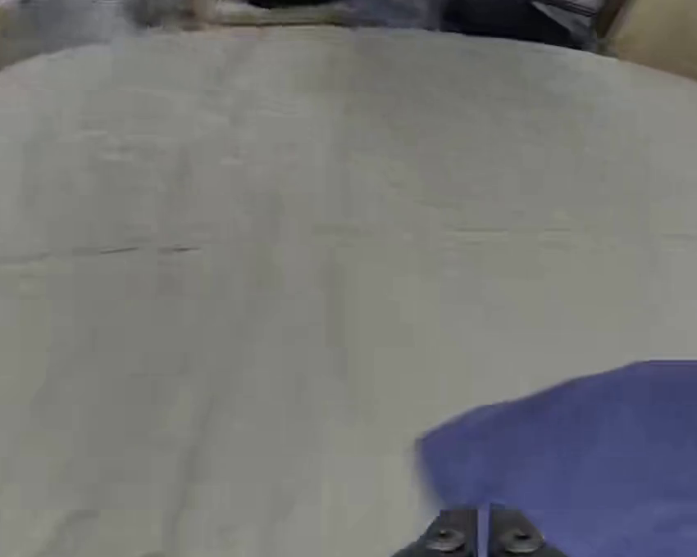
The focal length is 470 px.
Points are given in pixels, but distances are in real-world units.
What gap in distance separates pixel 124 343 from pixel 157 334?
0.090ft

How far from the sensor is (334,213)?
443 millimetres

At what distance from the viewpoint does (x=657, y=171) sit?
0.545m

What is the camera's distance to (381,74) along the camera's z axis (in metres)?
0.711

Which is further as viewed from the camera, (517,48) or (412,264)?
(517,48)

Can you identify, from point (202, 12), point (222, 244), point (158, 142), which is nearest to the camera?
point (222, 244)

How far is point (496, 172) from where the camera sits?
0.507 meters

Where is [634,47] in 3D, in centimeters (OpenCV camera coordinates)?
(134.6, -121.5, 185.5)

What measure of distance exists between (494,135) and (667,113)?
0.475 metres

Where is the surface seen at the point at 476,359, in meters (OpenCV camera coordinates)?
(0.091, 0.059, 0.325)

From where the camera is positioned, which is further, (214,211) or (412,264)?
(214,211)

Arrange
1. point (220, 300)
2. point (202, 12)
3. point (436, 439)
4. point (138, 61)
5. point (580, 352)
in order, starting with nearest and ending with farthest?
point (436, 439) < point (580, 352) < point (220, 300) < point (138, 61) < point (202, 12)

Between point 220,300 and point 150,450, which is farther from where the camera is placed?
point 220,300

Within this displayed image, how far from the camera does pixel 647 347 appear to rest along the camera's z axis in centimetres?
32.6

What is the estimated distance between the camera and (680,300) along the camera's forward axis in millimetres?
365

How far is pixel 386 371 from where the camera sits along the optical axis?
12.59 inches

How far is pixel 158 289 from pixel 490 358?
270 mm

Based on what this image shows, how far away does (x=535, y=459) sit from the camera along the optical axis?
255mm

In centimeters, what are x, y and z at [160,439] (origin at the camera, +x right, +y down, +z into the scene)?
(-12.8, 9.9, 28.4)

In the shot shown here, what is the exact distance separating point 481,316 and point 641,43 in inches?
89.78

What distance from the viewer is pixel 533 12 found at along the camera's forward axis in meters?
1.270

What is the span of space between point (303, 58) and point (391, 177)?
397 mm
